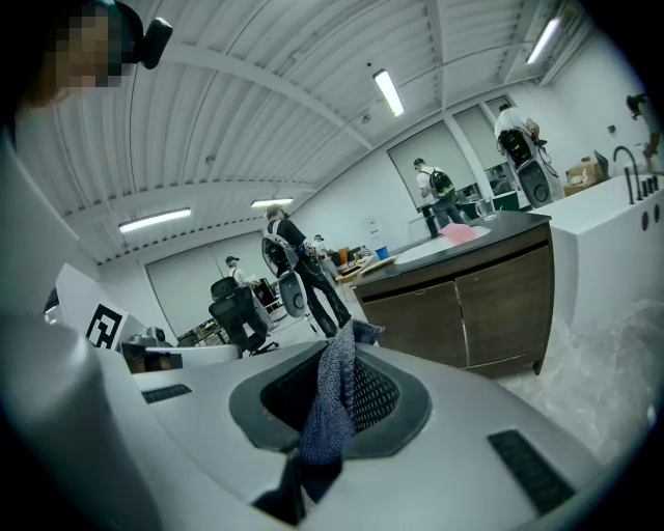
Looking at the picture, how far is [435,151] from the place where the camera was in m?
2.761

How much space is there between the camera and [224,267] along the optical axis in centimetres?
380.3

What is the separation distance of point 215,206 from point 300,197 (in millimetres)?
2506

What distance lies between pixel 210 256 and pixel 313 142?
372.6cm

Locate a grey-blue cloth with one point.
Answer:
[334,399]

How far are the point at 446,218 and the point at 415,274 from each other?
2.307m

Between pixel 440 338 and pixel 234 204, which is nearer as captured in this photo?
pixel 440 338

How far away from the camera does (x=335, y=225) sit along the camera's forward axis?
454.7cm

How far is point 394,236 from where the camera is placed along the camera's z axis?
12.514ft

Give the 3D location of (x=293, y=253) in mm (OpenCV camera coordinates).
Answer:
(-376, -101, 1458)

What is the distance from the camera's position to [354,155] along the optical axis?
348.5 cm

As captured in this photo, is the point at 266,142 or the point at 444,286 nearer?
the point at 444,286

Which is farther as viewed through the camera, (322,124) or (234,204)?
(234,204)

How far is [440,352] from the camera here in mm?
554

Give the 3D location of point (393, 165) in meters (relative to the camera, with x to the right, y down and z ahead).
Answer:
(1.467, -2.393, 3.305)

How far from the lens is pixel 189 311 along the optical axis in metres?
2.911

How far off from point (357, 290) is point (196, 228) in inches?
172.91

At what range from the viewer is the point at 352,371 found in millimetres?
79
